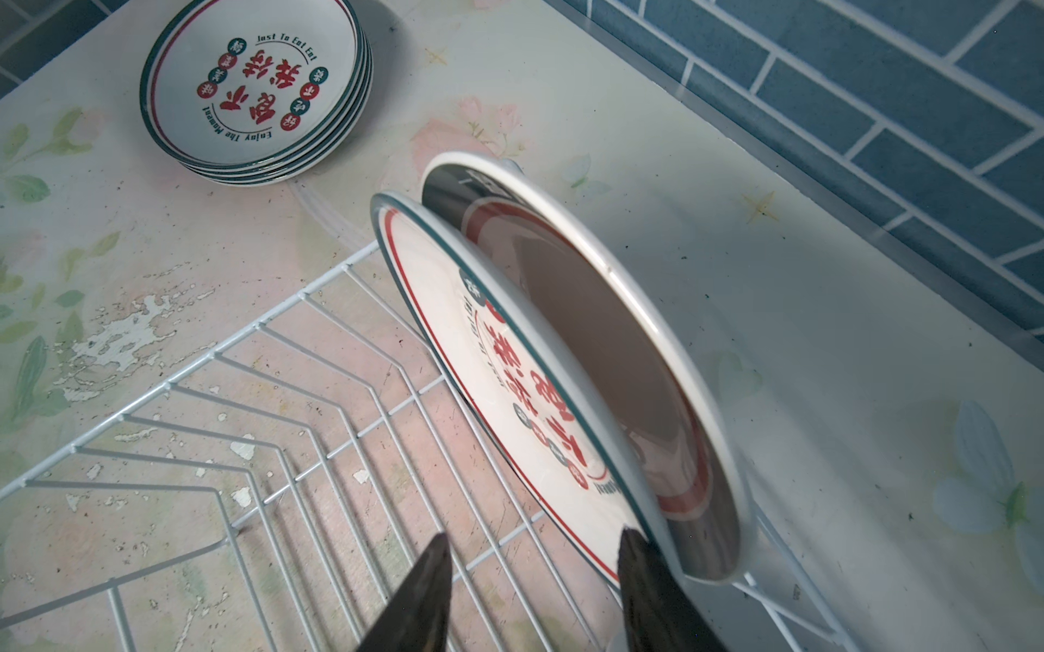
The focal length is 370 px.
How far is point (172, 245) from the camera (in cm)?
34.1
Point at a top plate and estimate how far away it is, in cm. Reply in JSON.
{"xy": [252, 69], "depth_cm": 34.7}
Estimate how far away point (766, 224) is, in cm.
30.3
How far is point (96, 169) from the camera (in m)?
0.366
